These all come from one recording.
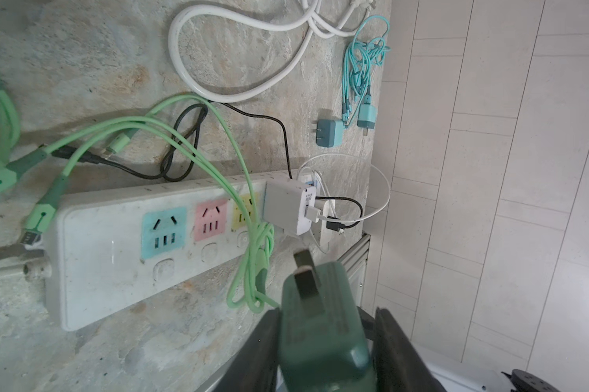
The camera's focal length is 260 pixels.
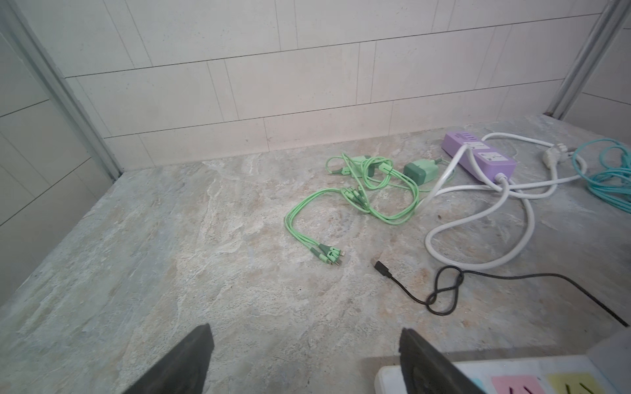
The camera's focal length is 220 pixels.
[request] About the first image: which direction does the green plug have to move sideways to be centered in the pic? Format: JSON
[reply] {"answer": "right"}
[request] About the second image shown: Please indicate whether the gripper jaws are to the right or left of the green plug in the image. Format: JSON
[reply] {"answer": "left"}
